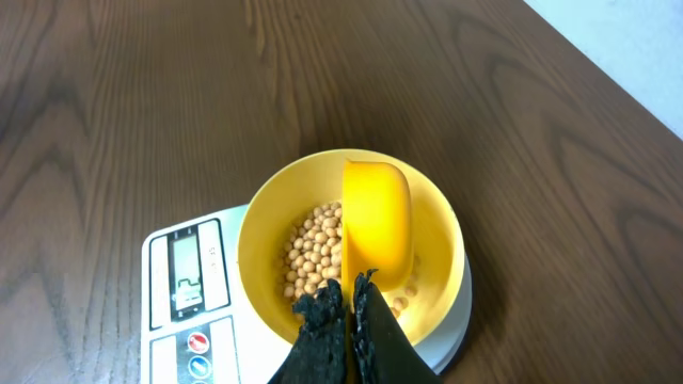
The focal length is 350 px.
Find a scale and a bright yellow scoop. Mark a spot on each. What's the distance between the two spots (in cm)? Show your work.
Scale: at (209, 345), depth: about 21.4 cm
Bright yellow scoop: at (376, 201), depth: about 14.4 cm
Offset in the image plane: about 13.3 cm
Depth offset = 21.4 - 14.4 = 7.0 cm
Total distance = sqrt(offset in the image plane^2 + depth offset^2) = sqrt(13.3^2 + 7.0^2) = 15.0 cm
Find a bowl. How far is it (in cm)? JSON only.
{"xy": [304, 186], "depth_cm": 22.1}
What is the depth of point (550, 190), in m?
0.295
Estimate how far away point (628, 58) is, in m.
0.349
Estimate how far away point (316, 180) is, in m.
0.223
